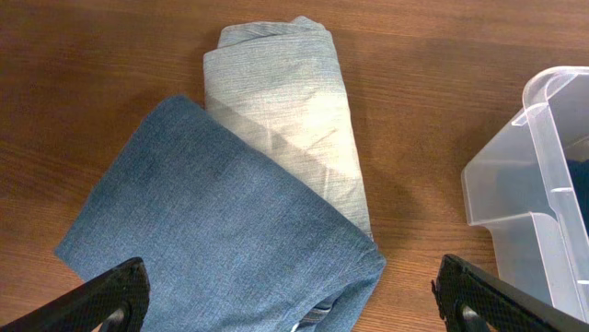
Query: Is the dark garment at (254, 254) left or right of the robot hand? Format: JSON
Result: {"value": "left"}
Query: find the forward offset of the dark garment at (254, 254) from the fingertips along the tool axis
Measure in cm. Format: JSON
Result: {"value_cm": 10.0}
